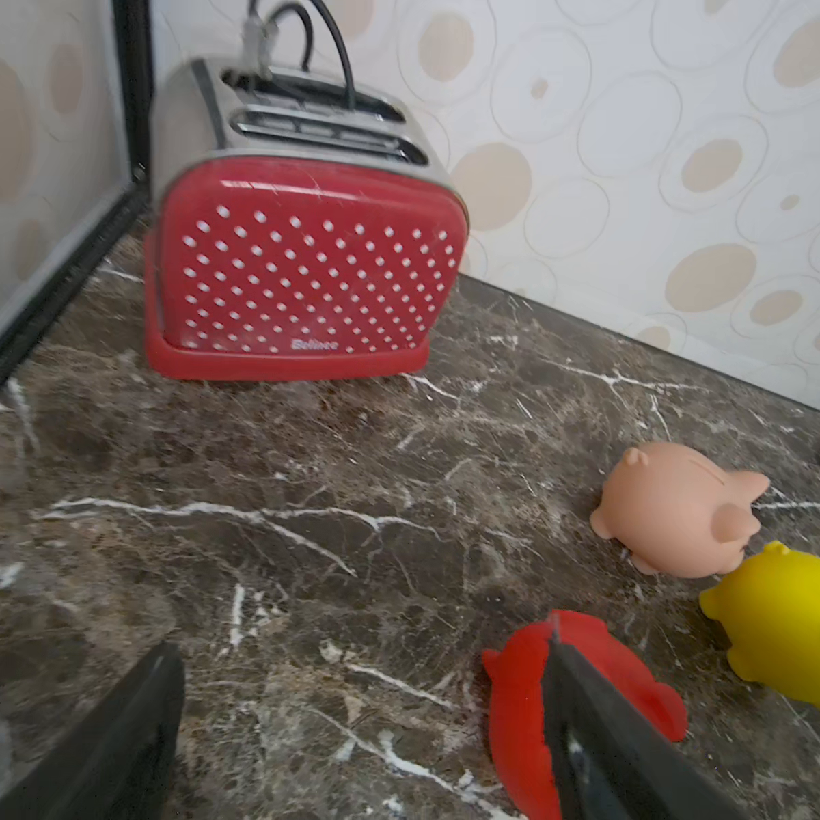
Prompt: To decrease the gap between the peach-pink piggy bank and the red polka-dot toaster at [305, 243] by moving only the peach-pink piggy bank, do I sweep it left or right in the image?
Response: left

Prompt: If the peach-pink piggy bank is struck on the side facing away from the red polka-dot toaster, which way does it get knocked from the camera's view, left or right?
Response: left

